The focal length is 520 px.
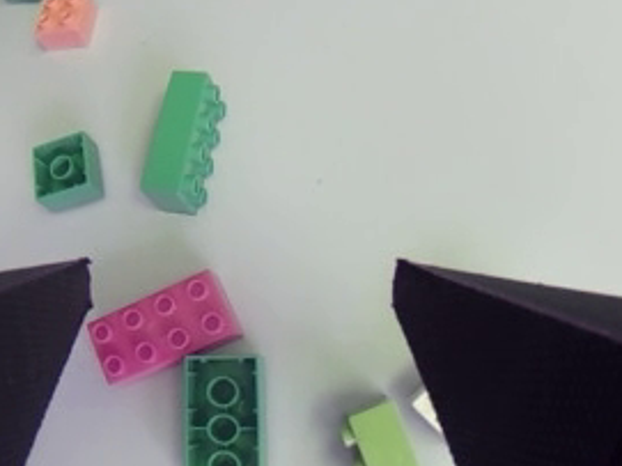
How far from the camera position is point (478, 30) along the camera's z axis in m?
0.271

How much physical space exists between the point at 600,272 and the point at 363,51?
0.561 ft

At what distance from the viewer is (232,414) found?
20.9cm

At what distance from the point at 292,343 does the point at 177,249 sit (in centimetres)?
7.1

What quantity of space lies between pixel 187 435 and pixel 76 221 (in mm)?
126

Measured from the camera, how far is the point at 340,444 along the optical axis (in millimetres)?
219

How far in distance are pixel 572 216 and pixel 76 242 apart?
25.0cm

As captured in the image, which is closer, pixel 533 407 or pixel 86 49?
pixel 533 407

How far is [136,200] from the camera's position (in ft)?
0.836

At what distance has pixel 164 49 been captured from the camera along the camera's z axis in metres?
0.279

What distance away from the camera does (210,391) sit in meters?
0.208

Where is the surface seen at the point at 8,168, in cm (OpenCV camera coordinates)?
(-17.4, -3.2, 26.4)

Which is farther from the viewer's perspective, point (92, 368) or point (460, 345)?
point (92, 368)

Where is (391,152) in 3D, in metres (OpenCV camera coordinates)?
(0.040, -0.039, 0.254)

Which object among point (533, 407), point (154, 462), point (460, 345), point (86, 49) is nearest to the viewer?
point (533, 407)

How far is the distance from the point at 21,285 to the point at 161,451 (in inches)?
6.67

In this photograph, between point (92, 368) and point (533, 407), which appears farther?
point (92, 368)

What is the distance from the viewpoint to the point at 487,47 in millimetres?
267

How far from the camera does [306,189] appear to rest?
252 millimetres

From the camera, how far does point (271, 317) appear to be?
0.236 metres

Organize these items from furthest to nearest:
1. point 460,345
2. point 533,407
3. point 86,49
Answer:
point 86,49
point 460,345
point 533,407

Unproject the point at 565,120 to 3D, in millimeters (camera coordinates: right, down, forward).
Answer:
(138, -54, 253)

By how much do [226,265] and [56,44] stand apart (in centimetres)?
17.8
